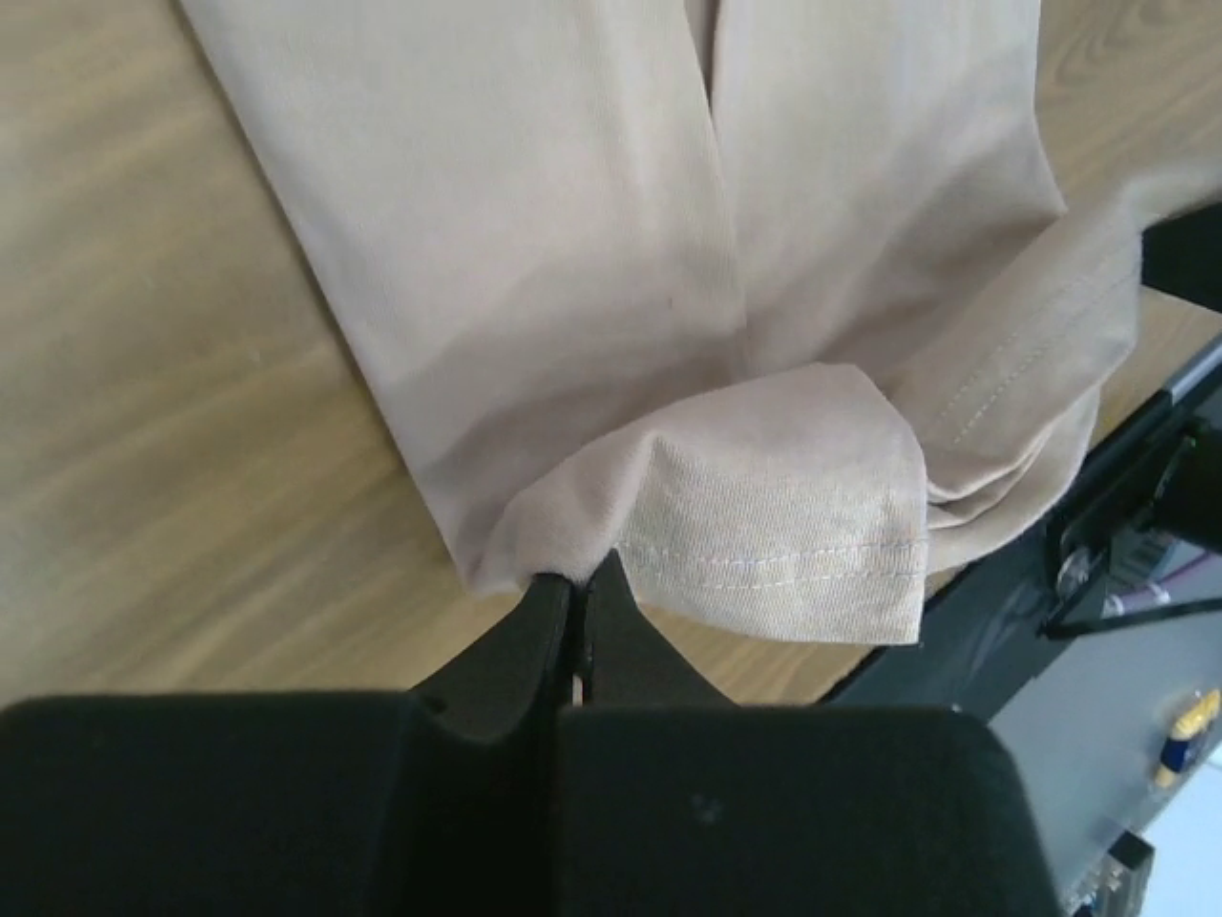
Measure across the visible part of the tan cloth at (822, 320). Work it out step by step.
Actual span ≈ 18.8 cm
Endpoints: (340, 320), (1135, 320)
Span in pixels = 1135 - 340 = 795 px
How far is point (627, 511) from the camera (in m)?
0.142
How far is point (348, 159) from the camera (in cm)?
14.2
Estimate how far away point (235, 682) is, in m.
0.170
